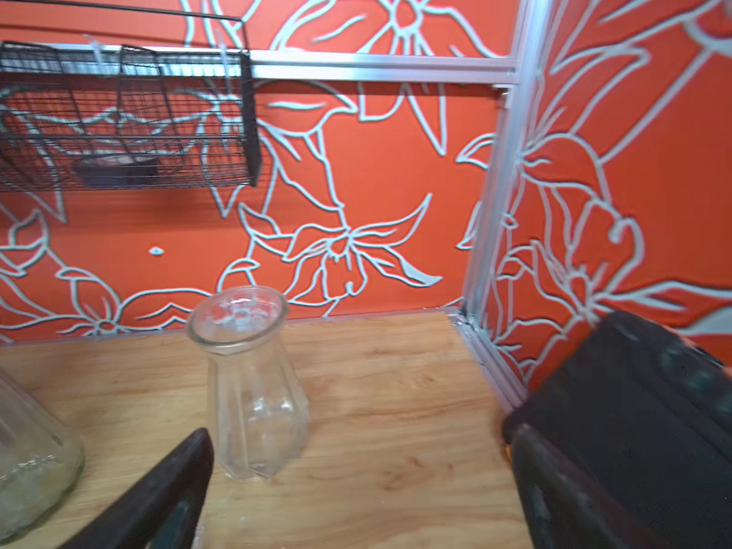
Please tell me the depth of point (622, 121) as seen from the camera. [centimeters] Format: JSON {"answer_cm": 32.9}
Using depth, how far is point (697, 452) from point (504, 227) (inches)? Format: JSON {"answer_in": 14.9}
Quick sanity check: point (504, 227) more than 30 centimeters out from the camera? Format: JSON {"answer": true}
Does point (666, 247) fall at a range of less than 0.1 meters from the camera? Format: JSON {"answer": false}
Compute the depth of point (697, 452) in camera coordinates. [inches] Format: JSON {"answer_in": 8.9}
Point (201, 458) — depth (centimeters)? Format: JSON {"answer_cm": 9.0}
